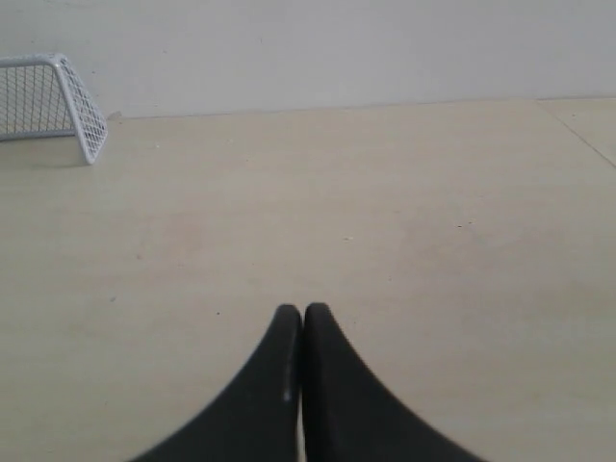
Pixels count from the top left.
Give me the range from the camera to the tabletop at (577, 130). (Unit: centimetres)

60 centimetres.

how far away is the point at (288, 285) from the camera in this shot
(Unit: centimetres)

39 centimetres.

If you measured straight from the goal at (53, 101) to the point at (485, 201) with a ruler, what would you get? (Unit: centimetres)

54 centimetres.

